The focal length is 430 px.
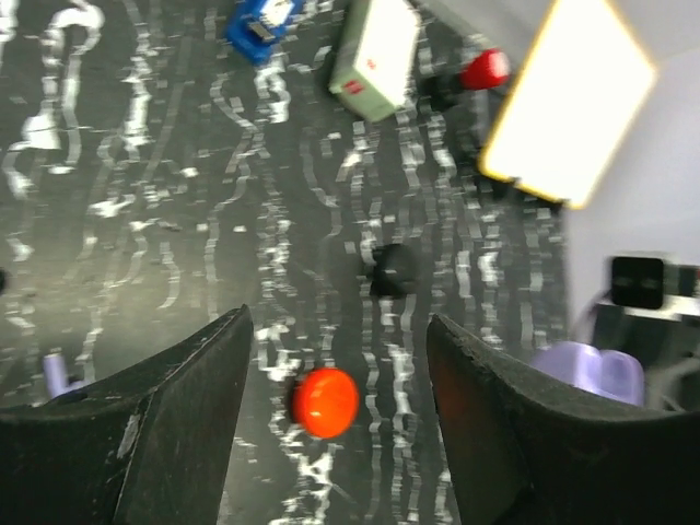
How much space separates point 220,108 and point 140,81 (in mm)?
53

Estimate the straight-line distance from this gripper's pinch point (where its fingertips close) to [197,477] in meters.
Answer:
0.07

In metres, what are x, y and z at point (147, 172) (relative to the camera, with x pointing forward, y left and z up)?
(0.257, 0.117, 0.056)

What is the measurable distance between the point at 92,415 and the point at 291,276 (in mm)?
260

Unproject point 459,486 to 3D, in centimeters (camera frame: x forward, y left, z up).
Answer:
(10.5, -2.9, -5.4)

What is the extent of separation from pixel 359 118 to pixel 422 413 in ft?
0.91

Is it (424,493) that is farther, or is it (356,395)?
(424,493)

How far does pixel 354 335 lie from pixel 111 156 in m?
0.22

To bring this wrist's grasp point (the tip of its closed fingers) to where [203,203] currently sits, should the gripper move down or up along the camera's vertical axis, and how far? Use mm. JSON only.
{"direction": "up", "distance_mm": 59}

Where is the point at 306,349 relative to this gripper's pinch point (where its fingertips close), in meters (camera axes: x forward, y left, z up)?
(0.172, 0.025, -0.044)

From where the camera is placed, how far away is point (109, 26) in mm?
251

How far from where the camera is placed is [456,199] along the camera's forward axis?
47.6 centimetres

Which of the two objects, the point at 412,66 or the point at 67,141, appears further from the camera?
the point at 412,66

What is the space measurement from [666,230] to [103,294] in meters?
0.71

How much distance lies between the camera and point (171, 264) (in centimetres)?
26.1

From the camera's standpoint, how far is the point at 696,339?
264mm

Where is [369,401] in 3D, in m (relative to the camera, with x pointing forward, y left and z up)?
(0.357, -0.023, -0.114)

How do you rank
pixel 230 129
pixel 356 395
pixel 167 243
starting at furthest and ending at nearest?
pixel 356 395
pixel 230 129
pixel 167 243

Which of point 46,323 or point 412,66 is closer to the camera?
point 46,323

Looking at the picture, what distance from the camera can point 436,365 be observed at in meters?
0.13

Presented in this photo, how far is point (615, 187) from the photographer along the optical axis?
26.13 inches

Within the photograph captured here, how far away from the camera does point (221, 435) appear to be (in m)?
0.12

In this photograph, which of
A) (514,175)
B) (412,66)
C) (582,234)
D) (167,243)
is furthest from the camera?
(582,234)

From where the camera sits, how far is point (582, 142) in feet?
1.86

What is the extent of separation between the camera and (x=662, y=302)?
0.32 m

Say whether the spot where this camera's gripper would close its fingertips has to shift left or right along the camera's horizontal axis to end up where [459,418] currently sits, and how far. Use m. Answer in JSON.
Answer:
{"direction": "right", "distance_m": 0.031}

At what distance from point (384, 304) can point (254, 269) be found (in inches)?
5.23
